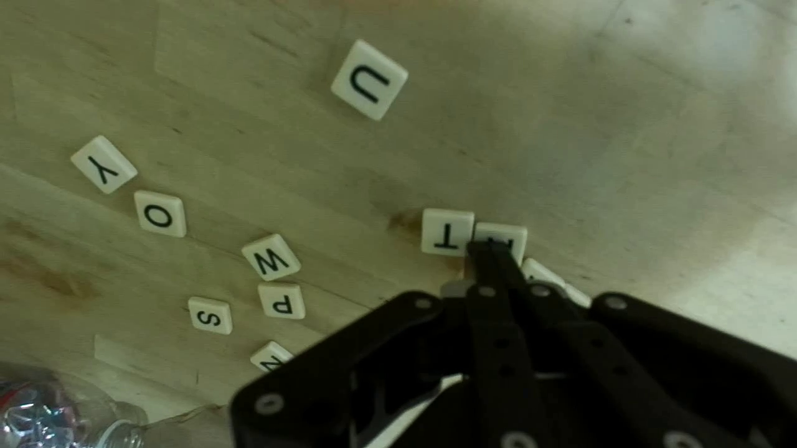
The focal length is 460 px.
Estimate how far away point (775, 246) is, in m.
0.16
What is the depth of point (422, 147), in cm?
15.6
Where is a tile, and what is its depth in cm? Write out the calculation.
Pixel: (369, 81)
Edges: (343, 63), (394, 98)
Size in pixels = √((394 − 343)² + (98 − 63)²) = 62 px
True size ≈ 1.9 cm
Depth = focal length × true size ÷ size in pixels = 460 × 1.9 ÷ 62 = 14.1 cm
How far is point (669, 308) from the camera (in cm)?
17.8
